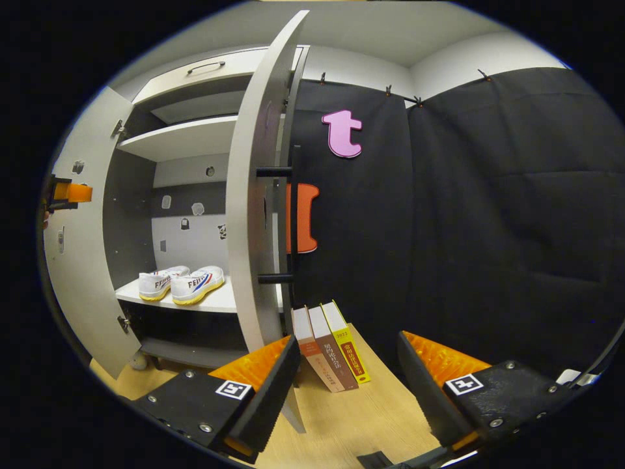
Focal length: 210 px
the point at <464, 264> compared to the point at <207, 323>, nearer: the point at <207, 323>
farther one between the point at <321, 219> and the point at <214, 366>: the point at <321, 219>
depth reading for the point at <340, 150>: 83.9cm
